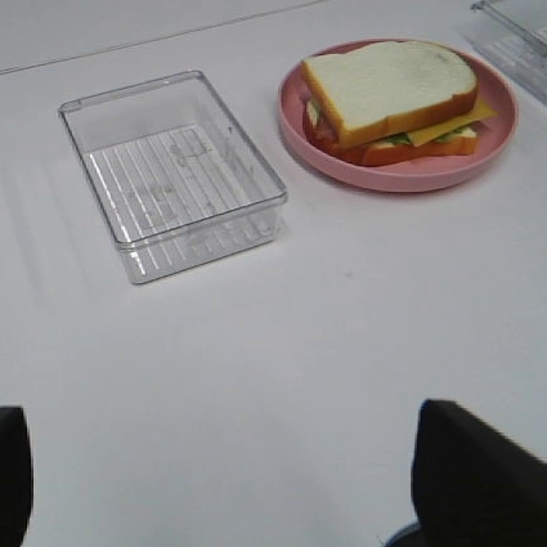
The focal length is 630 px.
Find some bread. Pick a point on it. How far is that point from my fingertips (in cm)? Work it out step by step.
Where the fingertips would meet: pixel (220, 447), depth ≈ 12.1 cm
Bread: pixel (375, 90), depth ≈ 53.9 cm
Ahead = object depth − fingertip depth = 53.9 − 12.1 = 41.8 cm
Right of the fingertips ≈ 13.1 cm
Down from the fingertips ≈ -19.2 cm
Total distance = √(ahead² + right² + down²) = √(41.8² + 13.1² + (-19.2)²) = 47.8 cm
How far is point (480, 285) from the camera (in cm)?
46.6
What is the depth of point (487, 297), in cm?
45.8
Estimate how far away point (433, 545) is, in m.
0.112
